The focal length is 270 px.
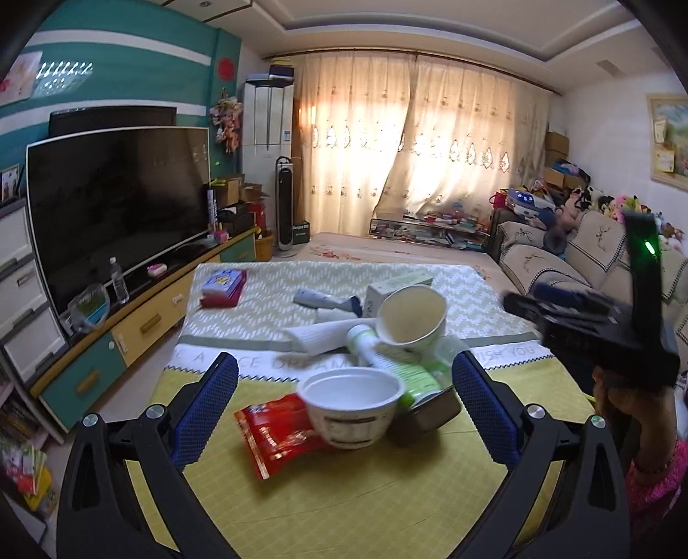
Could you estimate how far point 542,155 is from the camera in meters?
2.089

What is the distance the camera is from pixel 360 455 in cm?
21.1

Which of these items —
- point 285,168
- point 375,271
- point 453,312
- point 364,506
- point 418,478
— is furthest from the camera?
point 285,168

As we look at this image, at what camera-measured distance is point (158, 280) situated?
1184 mm

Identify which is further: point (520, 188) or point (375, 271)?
point (520, 188)

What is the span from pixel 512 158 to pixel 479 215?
0.814 meters

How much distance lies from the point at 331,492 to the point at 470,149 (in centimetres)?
305.3

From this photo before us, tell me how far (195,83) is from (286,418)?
8.139 feet

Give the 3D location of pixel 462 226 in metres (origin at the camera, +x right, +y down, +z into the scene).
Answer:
(1.238, -0.581, 2.479)

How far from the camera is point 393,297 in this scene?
28.1cm

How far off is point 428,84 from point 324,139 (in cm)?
131.5

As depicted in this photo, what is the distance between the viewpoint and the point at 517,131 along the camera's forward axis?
208.4 centimetres

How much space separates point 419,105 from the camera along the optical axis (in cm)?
225.5

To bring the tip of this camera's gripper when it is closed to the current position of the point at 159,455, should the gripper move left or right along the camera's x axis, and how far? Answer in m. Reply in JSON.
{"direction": "left", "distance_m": 0.046}

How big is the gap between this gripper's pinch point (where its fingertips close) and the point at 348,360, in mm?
214

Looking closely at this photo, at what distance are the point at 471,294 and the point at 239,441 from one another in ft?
1.589

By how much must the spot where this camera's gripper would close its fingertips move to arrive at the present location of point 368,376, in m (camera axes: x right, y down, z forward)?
(0.024, 0.050, 0.100)

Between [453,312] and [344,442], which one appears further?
[453,312]

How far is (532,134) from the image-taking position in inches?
79.88

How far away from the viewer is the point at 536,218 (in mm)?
1878

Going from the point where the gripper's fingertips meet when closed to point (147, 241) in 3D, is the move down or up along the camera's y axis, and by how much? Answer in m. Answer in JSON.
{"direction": "up", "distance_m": 0.296}

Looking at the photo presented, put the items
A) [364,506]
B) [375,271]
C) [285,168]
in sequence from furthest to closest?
[285,168], [375,271], [364,506]

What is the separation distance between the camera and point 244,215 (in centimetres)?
205.8

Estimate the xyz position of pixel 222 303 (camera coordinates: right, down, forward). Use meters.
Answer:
(-0.203, 0.034, 0.418)

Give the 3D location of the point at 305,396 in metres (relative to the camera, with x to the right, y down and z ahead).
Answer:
(-0.028, 0.088, 0.193)

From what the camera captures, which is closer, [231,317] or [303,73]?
[231,317]

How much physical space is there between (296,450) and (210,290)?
1.070 feet
